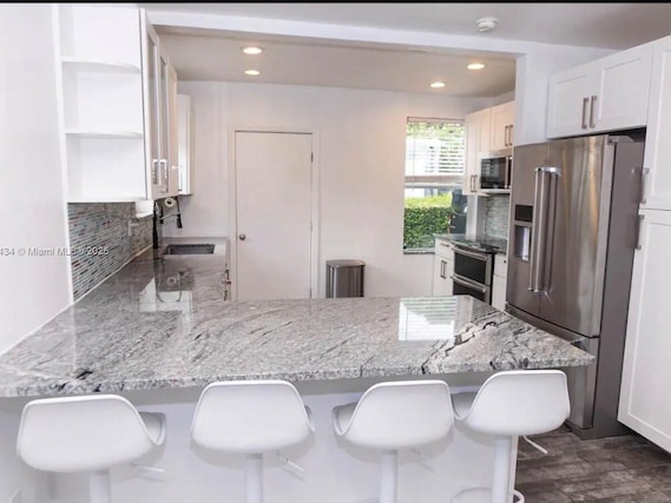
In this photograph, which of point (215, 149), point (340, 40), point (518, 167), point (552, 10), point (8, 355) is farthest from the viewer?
point (215, 149)

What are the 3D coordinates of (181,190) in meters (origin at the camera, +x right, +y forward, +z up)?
(-1.20, 3.76, 0.48)

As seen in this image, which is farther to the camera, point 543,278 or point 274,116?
point 274,116

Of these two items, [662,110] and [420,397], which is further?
[662,110]

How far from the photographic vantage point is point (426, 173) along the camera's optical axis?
493 centimetres

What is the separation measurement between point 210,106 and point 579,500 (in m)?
3.97

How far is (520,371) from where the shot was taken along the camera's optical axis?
148 cm

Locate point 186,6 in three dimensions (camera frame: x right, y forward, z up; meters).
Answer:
(-0.27, 0.89, 0.45)

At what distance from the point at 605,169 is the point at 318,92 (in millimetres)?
2823

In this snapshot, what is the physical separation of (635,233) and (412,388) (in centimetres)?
182

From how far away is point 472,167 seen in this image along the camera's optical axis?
460 centimetres

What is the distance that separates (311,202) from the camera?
185 inches

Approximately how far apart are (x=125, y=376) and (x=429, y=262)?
3.97 metres

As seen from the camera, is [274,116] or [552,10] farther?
[274,116]

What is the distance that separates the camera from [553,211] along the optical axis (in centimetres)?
280

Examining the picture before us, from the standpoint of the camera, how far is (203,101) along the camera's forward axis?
14.3ft

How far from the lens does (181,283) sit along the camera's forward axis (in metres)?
2.66

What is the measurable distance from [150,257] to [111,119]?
1.69 metres

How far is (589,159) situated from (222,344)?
210cm

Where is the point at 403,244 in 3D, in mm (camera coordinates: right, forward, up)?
(698, 4922, 72)

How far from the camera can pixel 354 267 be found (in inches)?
182

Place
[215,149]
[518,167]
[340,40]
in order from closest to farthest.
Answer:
[340,40], [518,167], [215,149]

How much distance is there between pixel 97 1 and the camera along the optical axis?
81cm
